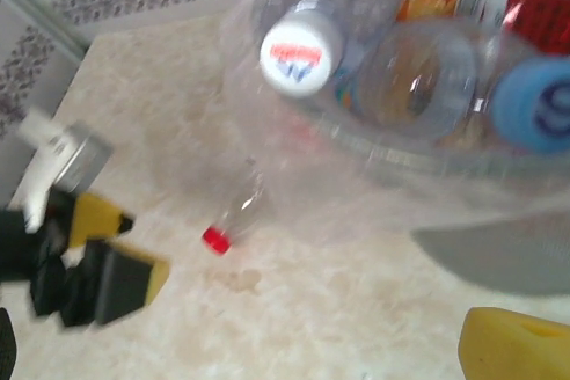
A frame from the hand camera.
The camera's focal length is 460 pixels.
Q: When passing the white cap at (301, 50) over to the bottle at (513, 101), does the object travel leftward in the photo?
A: No
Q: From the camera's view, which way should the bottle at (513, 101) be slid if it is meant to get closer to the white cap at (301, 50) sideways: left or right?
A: Left
